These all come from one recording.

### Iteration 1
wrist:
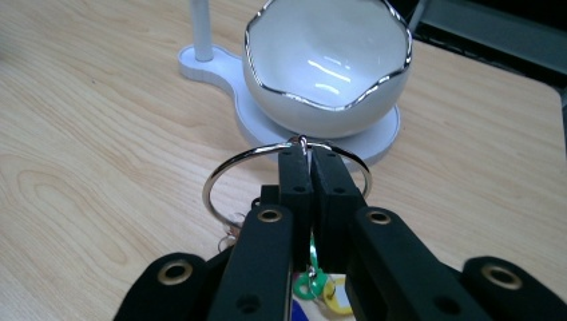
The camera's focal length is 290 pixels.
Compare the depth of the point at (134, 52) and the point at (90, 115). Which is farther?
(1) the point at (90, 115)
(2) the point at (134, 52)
(2)
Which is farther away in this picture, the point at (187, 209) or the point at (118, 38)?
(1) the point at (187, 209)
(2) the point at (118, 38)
(2)
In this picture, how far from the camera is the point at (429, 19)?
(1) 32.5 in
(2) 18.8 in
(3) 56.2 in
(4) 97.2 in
(3)

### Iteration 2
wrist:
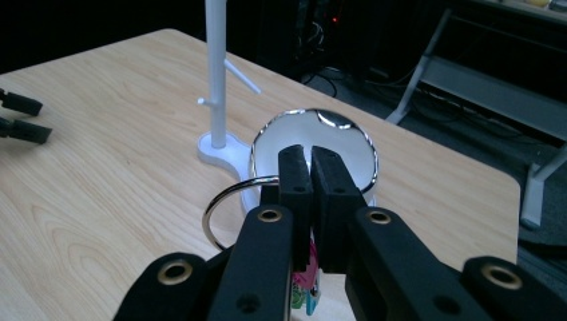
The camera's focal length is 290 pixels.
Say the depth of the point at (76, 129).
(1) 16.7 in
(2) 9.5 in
(1)
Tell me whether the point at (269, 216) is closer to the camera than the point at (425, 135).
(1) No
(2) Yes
(2)
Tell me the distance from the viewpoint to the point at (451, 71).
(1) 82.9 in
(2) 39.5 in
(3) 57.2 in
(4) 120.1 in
(3)
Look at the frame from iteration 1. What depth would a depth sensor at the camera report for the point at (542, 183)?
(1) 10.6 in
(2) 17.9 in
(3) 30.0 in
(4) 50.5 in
(1)

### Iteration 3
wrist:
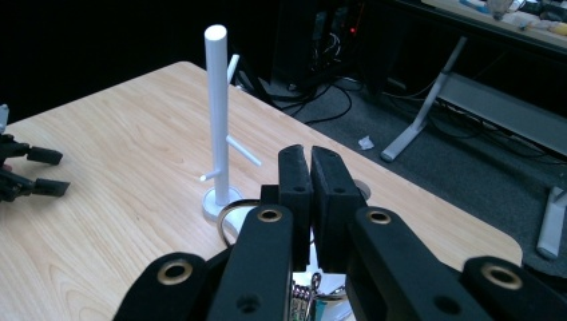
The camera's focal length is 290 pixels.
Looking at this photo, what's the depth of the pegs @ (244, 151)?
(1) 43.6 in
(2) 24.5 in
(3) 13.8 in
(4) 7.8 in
(3)
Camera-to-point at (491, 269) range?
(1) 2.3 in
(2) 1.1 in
(1)
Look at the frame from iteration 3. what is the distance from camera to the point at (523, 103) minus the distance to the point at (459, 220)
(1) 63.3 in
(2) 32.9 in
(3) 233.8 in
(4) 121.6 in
(2)
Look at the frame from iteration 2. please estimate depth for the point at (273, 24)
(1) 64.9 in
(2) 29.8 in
(1)
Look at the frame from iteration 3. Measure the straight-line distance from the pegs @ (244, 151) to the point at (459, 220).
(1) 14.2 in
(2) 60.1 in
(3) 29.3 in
(1)
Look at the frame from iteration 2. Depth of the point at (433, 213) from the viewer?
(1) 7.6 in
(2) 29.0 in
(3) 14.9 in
(3)
